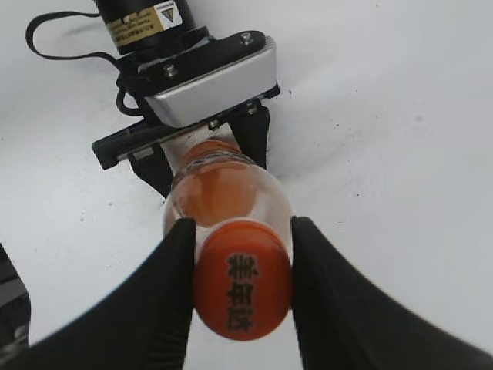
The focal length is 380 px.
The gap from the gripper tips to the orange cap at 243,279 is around 2 centimetres.
